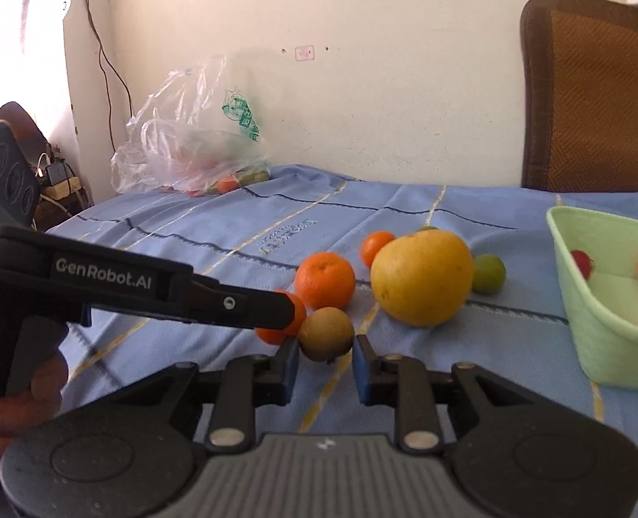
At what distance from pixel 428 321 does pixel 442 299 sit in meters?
0.018

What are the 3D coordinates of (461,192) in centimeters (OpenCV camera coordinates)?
(18.8, -8.8, 40.0)

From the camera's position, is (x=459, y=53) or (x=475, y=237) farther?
(x=459, y=53)

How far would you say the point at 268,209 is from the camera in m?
0.422

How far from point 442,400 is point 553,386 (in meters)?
0.107

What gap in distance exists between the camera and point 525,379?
0.144 m

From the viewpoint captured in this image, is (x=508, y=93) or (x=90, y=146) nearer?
(x=508, y=93)

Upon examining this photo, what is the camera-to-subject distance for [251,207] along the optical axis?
1.413 feet

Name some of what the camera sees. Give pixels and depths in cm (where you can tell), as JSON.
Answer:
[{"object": "clear plastic bag", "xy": [190, 150]}, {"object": "big yellow citrus", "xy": [422, 277], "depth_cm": 16.6}, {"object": "round brown fruit", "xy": [327, 334], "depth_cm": 13.2}, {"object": "light green basket", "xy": [596, 335], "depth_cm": 11.7}, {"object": "green fruit", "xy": [489, 273], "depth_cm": 20.8}, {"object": "orange-red fruit", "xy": [279, 333]}]

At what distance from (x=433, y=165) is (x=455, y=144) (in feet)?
0.153

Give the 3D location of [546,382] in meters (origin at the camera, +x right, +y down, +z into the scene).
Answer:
(0.124, 0.067, 0.139)

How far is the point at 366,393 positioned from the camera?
0.308 ft

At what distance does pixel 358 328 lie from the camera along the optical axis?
0.202m

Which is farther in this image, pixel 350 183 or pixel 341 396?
pixel 350 183

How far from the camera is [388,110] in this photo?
42.7 centimetres

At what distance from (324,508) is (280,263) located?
25.0cm

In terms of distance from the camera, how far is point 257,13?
0.430 m

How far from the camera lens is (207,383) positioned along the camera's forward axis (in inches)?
3.36
